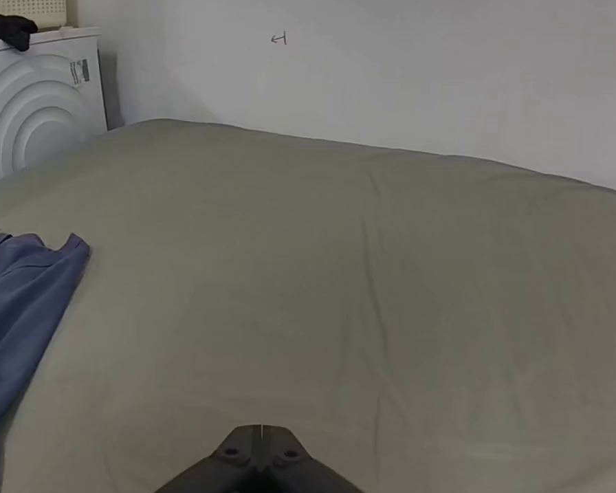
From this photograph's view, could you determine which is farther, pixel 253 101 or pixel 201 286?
pixel 253 101

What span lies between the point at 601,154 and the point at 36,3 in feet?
5.79

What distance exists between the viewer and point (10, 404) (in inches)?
9.25

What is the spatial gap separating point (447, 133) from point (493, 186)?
32.3 cm

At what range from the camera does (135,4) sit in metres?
1.07

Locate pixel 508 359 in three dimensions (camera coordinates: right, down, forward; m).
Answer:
(0.181, 0.098, 0.313)

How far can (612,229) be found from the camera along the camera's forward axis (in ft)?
1.93

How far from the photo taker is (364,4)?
0.90 m

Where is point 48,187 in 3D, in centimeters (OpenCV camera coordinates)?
(-50.4, -12.1, 64.6)

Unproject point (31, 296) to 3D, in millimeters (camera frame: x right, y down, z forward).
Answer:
(-290, 52, 341)

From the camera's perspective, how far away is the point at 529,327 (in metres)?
0.35

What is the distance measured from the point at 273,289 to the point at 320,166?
42.8cm

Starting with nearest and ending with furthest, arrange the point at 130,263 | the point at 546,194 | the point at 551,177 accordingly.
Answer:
the point at 130,263 → the point at 546,194 → the point at 551,177

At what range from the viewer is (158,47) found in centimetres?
112.1

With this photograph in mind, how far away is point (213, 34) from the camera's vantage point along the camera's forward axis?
1.05 meters

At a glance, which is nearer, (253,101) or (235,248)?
(235,248)

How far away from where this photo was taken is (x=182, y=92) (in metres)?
1.17

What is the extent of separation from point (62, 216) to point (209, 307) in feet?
1.15

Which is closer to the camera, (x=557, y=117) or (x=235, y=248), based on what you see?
(x=235, y=248)

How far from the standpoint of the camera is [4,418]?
0.22 meters

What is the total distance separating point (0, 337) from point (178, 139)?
2.437 ft

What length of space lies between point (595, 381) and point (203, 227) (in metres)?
0.48

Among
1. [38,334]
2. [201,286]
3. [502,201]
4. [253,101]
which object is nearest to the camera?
[38,334]
